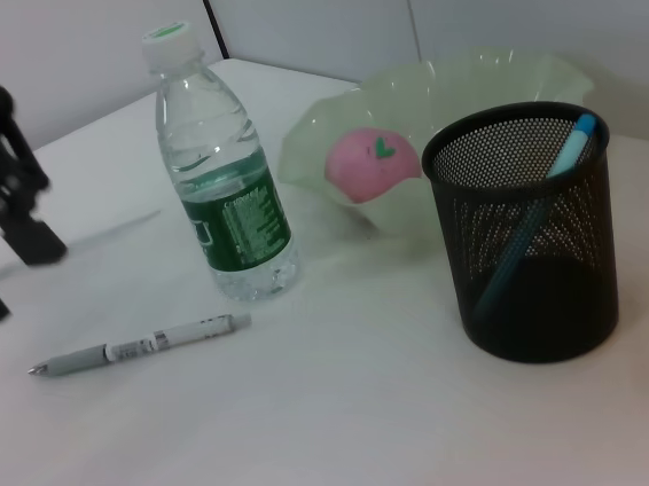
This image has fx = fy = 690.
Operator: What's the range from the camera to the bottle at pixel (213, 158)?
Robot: 40.4 cm
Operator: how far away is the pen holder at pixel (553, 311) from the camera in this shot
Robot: 33.2 cm
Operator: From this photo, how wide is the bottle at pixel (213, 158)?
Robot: 5.7 cm
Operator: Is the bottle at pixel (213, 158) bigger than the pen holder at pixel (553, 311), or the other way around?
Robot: The bottle
